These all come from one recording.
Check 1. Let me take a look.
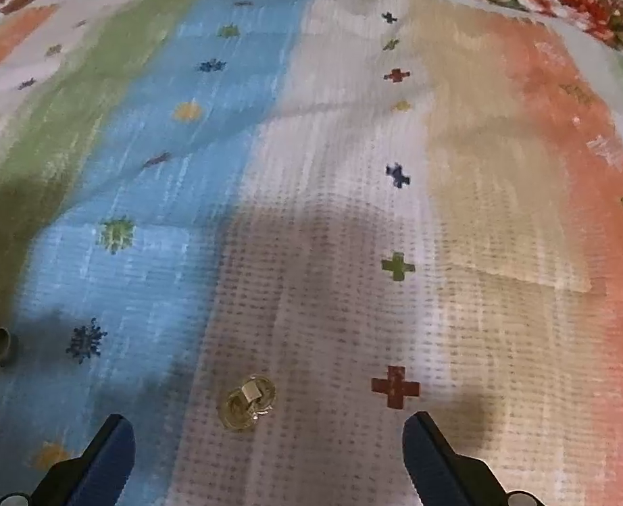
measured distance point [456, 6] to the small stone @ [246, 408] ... 47 centimetres
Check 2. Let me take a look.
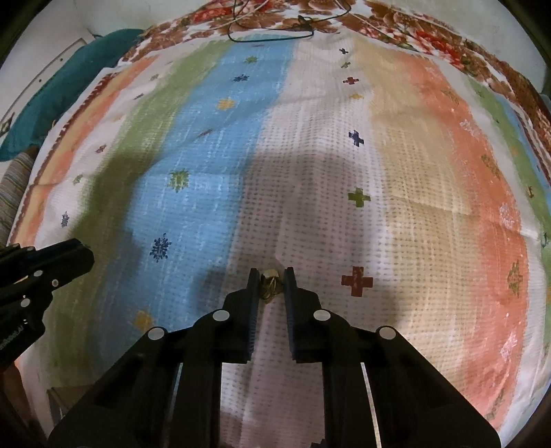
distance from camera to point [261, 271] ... 13 centimetres
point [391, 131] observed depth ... 16 centimetres
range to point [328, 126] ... 16 centimetres
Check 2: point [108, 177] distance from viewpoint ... 18 centimetres
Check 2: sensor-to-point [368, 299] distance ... 11 centimetres
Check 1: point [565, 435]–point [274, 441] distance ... 13 centimetres
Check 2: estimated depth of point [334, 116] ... 17 centimetres
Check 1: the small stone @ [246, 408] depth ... 15 centimetres
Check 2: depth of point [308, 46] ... 26 centimetres
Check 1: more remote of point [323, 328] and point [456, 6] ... Point [456, 6]
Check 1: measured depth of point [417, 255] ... 20 centimetres
